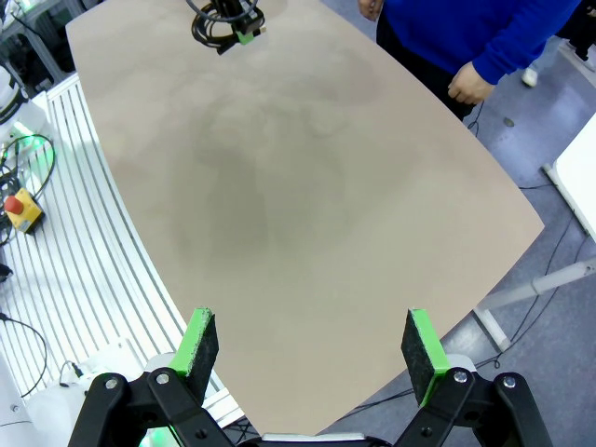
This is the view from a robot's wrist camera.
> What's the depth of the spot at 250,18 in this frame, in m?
0.390 meters
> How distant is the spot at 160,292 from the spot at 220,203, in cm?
23.0 centimeters
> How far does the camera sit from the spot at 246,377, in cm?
42.5 centimeters
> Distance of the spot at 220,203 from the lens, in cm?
51.1 centimeters
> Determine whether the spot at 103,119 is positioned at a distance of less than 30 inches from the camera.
Yes
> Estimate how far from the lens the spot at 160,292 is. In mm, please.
596 millimeters
